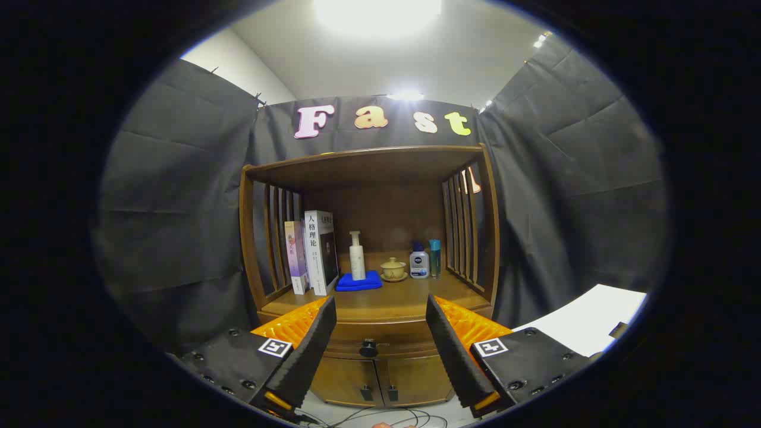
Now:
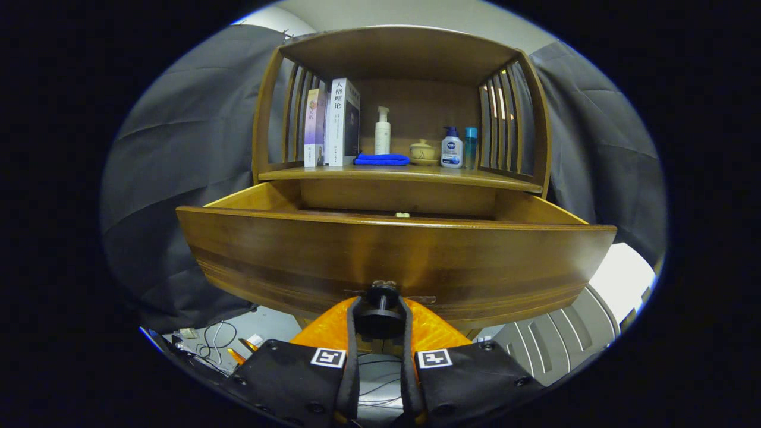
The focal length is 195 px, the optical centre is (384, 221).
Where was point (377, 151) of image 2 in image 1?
[354, 274]
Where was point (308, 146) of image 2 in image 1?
[294, 278]
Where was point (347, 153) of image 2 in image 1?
[329, 280]
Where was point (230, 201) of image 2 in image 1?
hidden
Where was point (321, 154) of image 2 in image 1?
[307, 281]
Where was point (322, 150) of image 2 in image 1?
[307, 278]
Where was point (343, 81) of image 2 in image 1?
[314, 214]
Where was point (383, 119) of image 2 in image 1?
[355, 242]
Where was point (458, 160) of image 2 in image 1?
[425, 272]
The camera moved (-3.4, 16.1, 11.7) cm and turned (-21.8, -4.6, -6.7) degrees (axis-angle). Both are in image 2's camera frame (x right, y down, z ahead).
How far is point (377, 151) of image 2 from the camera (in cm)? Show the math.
Same point in image 1: (354, 274)
Lens distortion: too large to triangulate
Depth ≈ 50.0 cm
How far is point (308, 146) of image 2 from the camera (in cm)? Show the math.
Same point in image 1: (294, 278)
Lens distortion: too large to triangulate
Depth ≈ 40.5 cm
